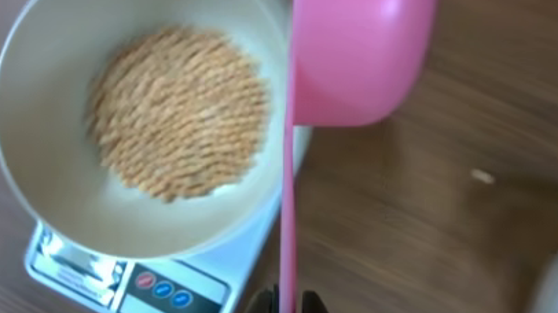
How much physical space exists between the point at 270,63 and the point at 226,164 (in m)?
0.067

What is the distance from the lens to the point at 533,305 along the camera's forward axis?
29.3cm

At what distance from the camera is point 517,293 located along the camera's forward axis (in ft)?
0.968

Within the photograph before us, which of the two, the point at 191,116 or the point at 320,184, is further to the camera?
the point at 320,184

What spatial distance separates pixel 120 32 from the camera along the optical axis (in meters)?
0.285

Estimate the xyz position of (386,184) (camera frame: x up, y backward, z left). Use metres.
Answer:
(-0.020, -0.310, -0.076)

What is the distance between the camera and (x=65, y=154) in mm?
275

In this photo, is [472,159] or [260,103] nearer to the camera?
[260,103]

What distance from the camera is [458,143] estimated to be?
1.004ft

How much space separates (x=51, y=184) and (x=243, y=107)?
0.389 feet

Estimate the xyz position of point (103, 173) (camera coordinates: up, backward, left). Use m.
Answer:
(-0.011, -0.282, 0.110)

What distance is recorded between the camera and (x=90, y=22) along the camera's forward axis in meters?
0.274

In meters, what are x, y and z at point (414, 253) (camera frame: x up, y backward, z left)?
(-0.067, -0.305, -0.093)

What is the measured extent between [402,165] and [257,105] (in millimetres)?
112

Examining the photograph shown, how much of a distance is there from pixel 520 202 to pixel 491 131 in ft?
0.171

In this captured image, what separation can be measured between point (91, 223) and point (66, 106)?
8.0 cm

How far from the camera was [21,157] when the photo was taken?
246 millimetres

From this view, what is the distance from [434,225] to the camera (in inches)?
12.00

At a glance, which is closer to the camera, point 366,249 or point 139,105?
point 139,105

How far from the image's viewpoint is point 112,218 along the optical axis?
0.867 ft

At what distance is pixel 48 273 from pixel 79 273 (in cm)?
2.4
